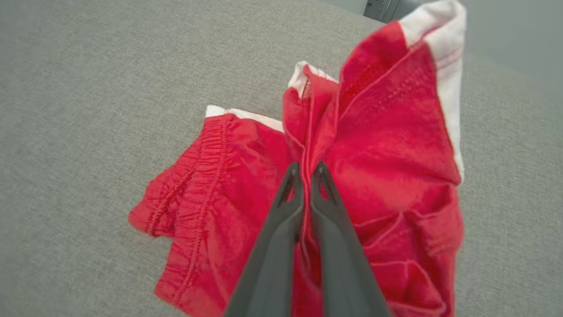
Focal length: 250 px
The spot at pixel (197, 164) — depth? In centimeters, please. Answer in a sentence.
Looking through the camera, the spot at pixel (197, 164) is about 16.5 cm away.
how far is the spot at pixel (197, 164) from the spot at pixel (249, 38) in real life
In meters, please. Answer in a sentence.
Measured in 3D, the distance from the spot at pixel (249, 38) to the spot at pixel (197, 164) is 0.153 m.
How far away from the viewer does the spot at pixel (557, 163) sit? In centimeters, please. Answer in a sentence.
In camera coordinates, the spot at pixel (557, 163) has a depth of 21.3 cm.
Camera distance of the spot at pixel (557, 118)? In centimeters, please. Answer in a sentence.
The range from the camera to the spot at pixel (557, 118) is 23.7 cm.
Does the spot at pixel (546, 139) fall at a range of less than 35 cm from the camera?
yes
